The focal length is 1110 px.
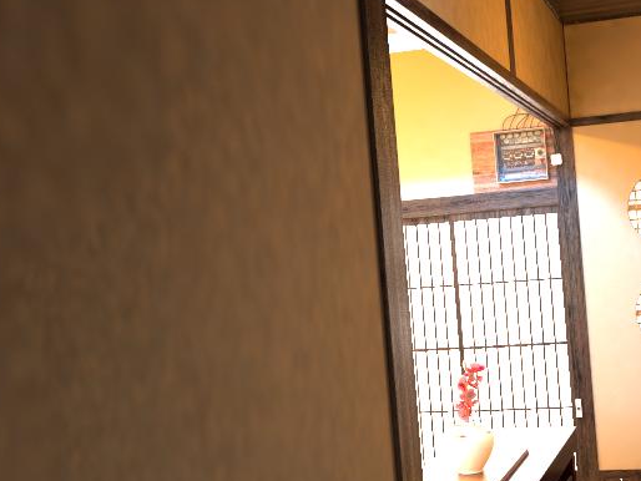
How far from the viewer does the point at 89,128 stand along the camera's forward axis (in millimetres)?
1447

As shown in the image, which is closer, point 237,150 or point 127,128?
point 127,128

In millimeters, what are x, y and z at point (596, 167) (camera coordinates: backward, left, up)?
(-6275, -1592, 422)

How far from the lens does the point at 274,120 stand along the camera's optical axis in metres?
2.05

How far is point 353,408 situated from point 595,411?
429 centimetres

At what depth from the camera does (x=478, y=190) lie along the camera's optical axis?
6508 mm

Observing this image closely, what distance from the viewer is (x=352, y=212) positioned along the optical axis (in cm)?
243

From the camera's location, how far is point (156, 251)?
159 centimetres

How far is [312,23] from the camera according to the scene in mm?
2283

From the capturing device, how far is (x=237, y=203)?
1860mm

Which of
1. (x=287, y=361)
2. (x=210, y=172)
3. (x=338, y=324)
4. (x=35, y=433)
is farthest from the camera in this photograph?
(x=338, y=324)

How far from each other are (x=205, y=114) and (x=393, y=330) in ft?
3.25

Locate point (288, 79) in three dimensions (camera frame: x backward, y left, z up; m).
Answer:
(-2.13, 0.06, 0.31)

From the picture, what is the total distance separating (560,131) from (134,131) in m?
5.08

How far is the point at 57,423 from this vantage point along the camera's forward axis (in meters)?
1.33

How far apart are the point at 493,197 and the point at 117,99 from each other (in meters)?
5.12

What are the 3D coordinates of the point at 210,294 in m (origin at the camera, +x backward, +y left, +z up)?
(-1.73, 0.17, -0.08)

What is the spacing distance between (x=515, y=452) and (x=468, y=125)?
2795mm

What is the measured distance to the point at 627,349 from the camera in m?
6.22

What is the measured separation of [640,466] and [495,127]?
2143 mm

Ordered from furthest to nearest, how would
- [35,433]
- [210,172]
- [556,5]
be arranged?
[556,5], [210,172], [35,433]

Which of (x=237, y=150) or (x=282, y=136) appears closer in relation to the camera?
(x=237, y=150)

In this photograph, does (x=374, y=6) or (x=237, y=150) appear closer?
(x=237, y=150)
